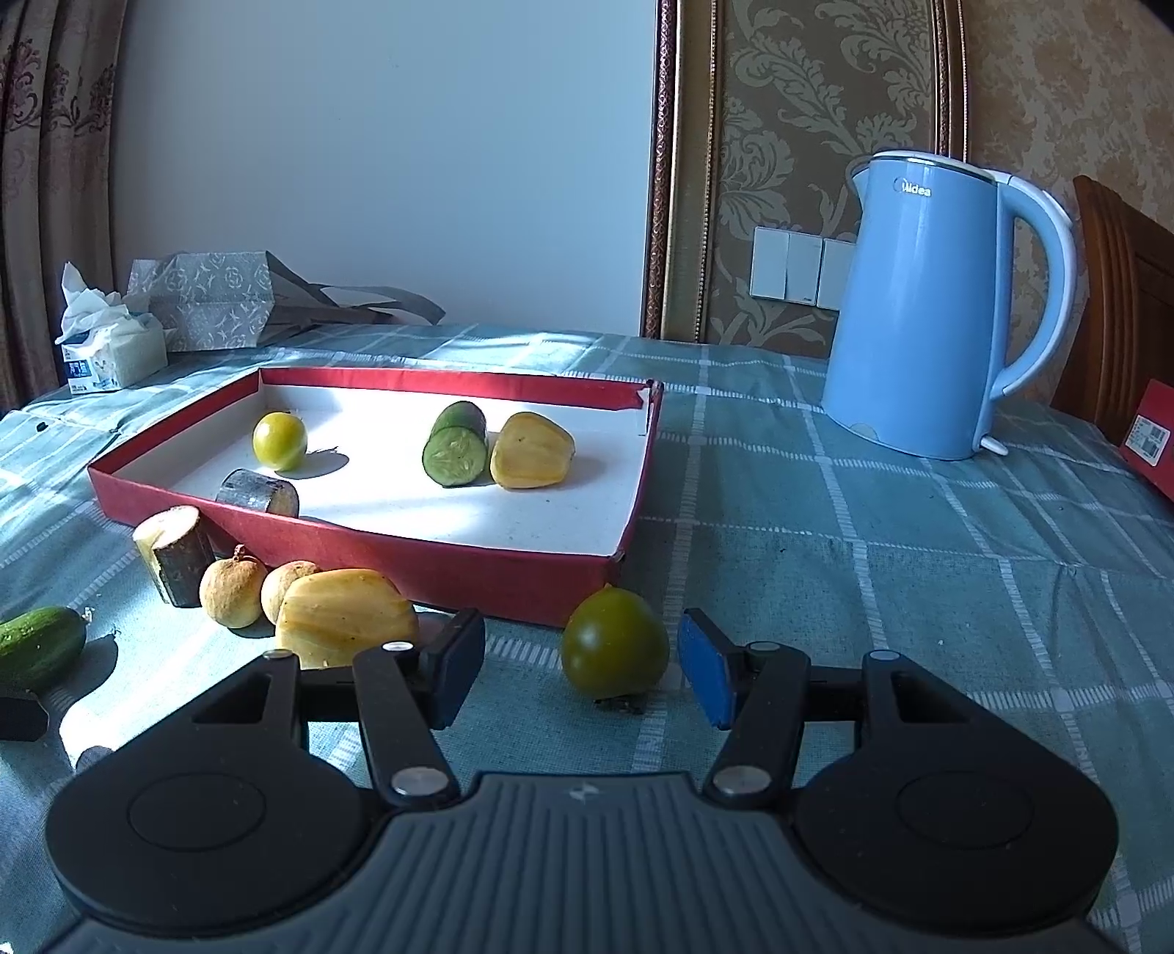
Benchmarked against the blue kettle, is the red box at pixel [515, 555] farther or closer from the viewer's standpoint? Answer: Closer
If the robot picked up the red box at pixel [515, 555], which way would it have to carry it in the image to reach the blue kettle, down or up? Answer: Up
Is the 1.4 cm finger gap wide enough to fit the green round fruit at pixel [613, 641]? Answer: No
